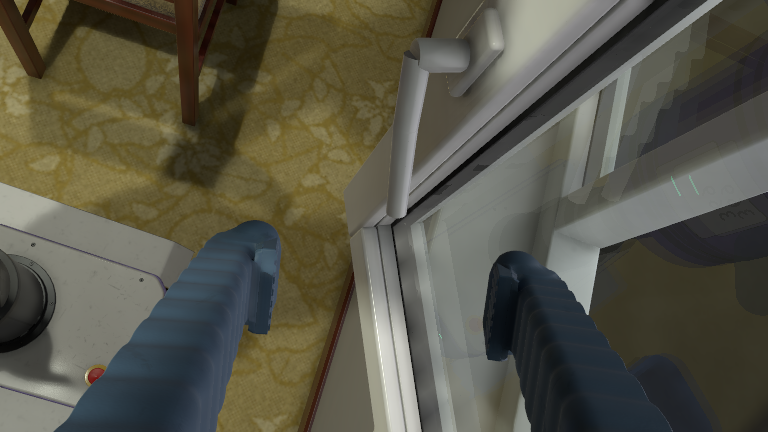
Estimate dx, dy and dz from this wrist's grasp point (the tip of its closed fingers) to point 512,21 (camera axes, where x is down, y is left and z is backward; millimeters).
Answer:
(-146, -74, -58)

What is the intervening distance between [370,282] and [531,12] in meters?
0.413

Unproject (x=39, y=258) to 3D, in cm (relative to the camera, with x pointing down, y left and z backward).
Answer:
(8.7, 70.9, -128.6)

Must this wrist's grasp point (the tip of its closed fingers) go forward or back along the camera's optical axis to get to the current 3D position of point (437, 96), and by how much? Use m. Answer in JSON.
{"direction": "forward", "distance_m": 0.170}

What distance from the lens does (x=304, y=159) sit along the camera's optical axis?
68.99 inches

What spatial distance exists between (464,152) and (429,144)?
28 millimetres

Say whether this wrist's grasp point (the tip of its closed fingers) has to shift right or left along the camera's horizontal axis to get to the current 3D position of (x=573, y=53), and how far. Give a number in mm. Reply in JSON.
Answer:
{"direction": "right", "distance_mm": 106}

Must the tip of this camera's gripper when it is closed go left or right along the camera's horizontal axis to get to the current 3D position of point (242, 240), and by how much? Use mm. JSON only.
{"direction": "left", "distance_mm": 63}

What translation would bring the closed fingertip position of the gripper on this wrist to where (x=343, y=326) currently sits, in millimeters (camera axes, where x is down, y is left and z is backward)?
(240, 100, -1251)

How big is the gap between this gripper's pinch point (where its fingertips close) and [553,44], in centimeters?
15.7

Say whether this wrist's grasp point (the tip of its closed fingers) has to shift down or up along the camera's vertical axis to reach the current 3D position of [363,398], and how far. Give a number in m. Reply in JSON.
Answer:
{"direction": "down", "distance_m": 0.293}

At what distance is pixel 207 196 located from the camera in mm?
1652

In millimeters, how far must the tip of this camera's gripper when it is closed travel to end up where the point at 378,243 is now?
410

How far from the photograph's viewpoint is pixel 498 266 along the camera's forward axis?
0.286 metres

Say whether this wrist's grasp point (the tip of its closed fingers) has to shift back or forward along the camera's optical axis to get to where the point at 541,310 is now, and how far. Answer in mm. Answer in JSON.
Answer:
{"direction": "back", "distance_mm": 76}

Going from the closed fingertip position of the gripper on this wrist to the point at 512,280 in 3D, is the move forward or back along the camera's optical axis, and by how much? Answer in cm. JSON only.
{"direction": "back", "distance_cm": 3.5}

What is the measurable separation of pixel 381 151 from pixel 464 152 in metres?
0.137

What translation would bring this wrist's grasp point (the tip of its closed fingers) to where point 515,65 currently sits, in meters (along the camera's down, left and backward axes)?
(-0.121, -0.076, -0.059)

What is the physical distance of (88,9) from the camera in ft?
5.549

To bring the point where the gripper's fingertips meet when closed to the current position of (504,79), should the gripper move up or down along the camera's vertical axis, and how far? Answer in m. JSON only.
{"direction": "up", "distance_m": 0.116}
